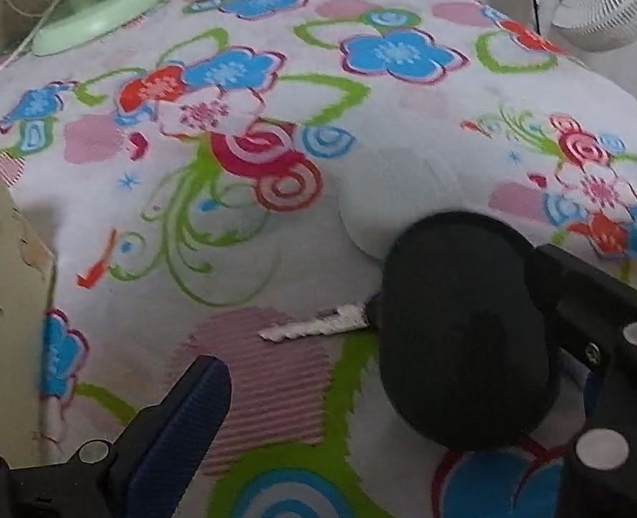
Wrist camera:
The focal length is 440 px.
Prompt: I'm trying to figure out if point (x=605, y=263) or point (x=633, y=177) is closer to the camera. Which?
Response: point (x=605, y=263)

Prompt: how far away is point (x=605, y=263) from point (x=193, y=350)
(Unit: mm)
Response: 157 mm

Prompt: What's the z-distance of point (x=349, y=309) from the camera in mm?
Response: 149 mm

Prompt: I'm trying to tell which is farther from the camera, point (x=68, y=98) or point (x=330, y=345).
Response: point (x=68, y=98)

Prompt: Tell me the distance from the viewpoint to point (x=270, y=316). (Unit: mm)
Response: 152 mm

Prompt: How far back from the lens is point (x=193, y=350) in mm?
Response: 147 mm

